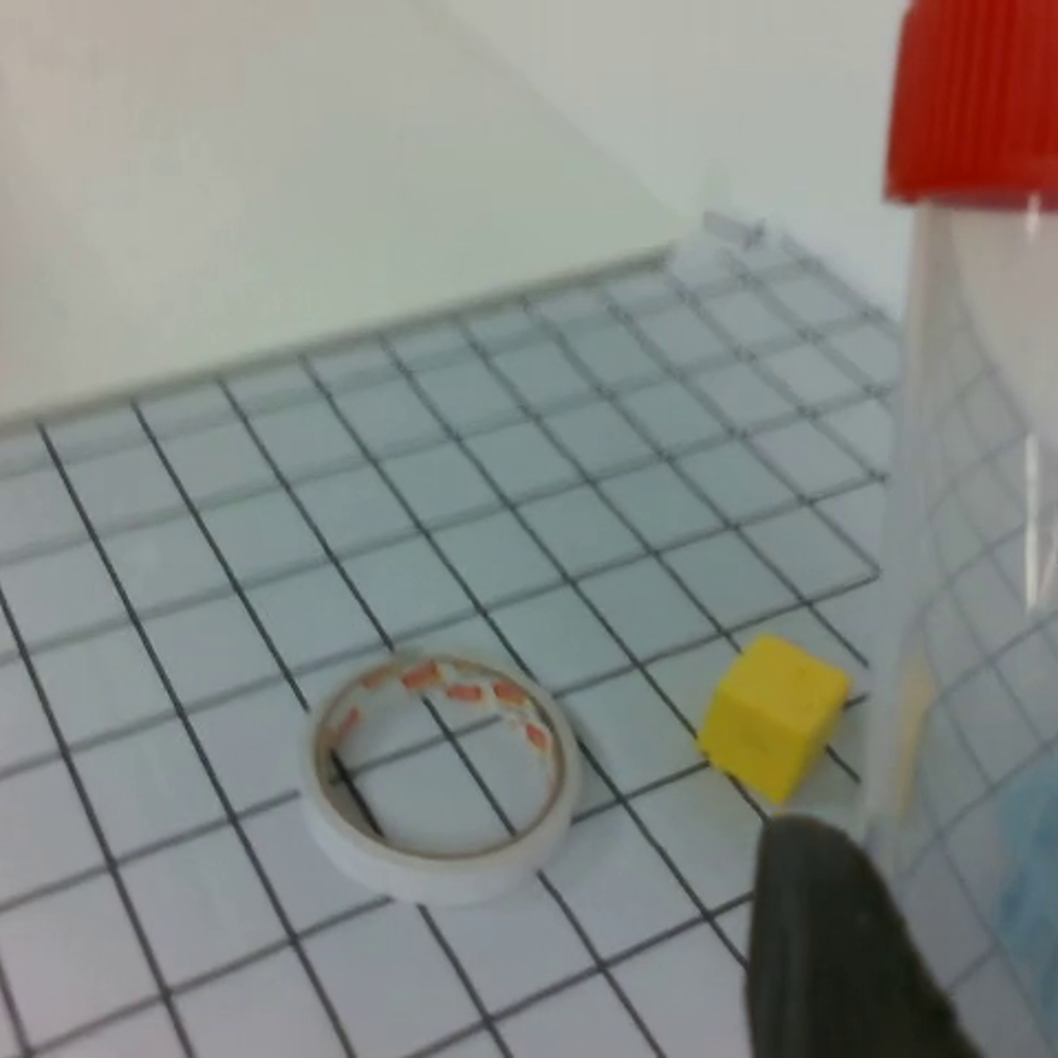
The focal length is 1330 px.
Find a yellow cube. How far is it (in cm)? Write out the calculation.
Position in the image: (776, 704)
Edges: (734, 777), (808, 654)
Size in pixels = √((808 - 734)² + (777 - 654)²) = 144 px
Actual size ≈ 4.8 cm
Depth = focal length · actual size / size in pixels = 1330 · 4.8 / 144 = 44.3 cm
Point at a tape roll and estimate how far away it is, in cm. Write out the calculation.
Position in the image: (472, 876)
Edges: (300, 779), (578, 779)
Size in pixels = 578 - 300 = 278 px
Actual size ≈ 8.9 cm
Depth = focal length · actual size / size in pixels = 1330 · 8.9 / 278 = 42.6 cm
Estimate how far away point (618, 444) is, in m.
0.572
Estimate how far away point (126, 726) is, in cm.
45.0
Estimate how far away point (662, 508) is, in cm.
54.6
